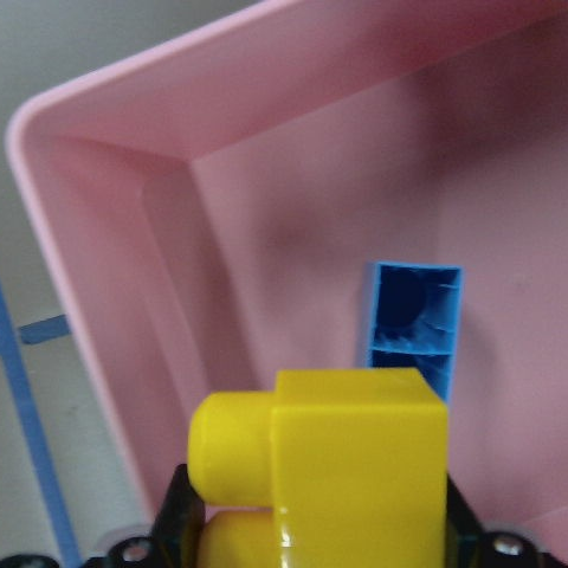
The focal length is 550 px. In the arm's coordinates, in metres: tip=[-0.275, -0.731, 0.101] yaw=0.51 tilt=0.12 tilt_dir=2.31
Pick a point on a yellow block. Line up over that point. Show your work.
Yellow block: at (343, 456)
Spot straight below the gripper: (313, 483)
Offset right in the image ≈ 0.006 m
Offset up in the image ≈ 0.017 m
Image right, in the arm's axes = (cos(yaw), sin(yaw)) = (cos(0.51), sin(0.51)) = (0.873, 0.488)
Image up, in the arm's axes = (-sin(yaw), cos(yaw)) = (-0.488, 0.873)
Move = offset right · image right + offset up · image up = 0.006 · (0.873, 0.488) + 0.017 · (-0.488, 0.873) = (-0.003, 0.018) m
Target = tip + move = (-0.275, -0.731) + (-0.003, 0.018) = (-0.278, -0.713) m
Length of the move = √((-0.003)² + 0.018²) = 0.018 m
Lined up before the move (within 0.02 m)? 0.018 < 0.02, so yes
